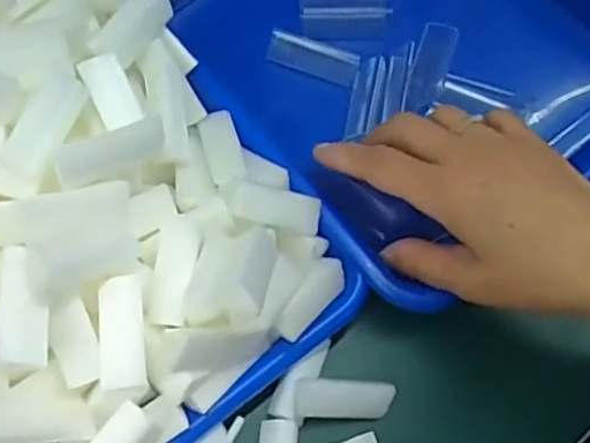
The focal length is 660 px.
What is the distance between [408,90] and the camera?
0.381 meters

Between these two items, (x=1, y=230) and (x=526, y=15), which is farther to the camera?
(x=526, y=15)

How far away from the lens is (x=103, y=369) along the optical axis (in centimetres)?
26.2

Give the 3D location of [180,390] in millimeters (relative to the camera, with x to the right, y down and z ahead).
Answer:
(-47, 70, 271)

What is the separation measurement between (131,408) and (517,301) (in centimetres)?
16.8

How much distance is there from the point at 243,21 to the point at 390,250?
0.176 m

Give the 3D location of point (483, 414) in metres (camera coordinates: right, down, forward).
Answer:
(0.099, 0.102, 0.352)

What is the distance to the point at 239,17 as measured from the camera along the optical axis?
40.9 centimetres

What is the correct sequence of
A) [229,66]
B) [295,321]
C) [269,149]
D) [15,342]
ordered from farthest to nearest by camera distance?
1. [229,66]
2. [269,149]
3. [295,321]
4. [15,342]

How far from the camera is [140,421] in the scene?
269 millimetres

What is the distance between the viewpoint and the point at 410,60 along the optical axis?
389mm

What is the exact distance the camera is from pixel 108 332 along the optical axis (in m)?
0.268

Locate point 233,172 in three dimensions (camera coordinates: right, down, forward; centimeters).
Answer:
(-3.0, -2.4, 32.2)

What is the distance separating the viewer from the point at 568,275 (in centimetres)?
26.7

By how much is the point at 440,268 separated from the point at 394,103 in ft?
0.373

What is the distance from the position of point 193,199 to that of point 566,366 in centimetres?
21.6

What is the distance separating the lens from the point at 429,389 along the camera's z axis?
1.176 ft

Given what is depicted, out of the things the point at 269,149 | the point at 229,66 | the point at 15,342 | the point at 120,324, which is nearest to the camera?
the point at 15,342

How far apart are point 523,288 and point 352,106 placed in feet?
0.498

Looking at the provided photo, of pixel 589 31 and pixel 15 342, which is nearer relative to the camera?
pixel 15 342

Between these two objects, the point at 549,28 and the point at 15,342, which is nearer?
the point at 15,342

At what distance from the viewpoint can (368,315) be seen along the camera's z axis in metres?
0.369

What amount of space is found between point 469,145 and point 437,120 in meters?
0.030
